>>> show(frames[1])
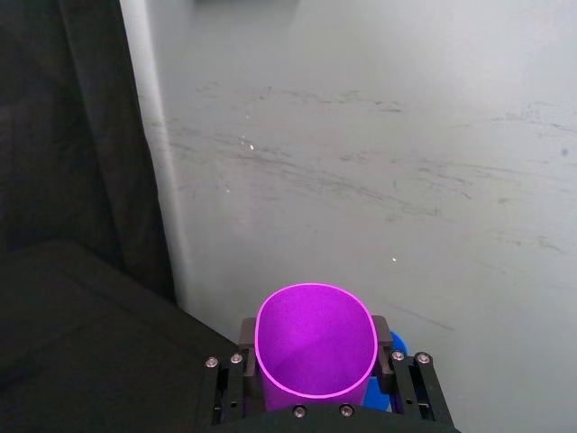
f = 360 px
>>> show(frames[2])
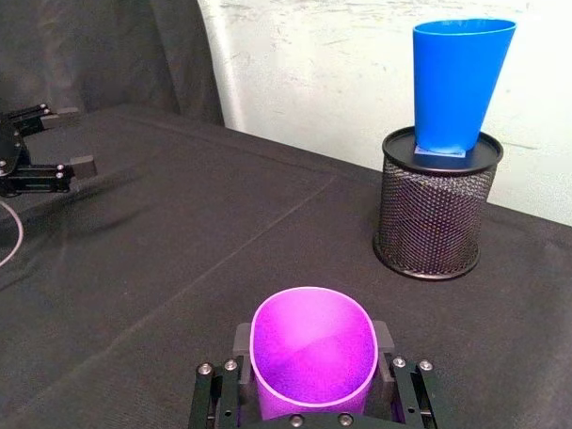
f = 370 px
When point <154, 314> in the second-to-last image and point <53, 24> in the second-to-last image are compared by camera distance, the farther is point <53, 24> in the second-to-last image.
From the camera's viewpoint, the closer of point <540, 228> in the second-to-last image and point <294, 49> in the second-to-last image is point <540, 228> in the second-to-last image.
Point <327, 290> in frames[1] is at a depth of 16.6 centimeters.
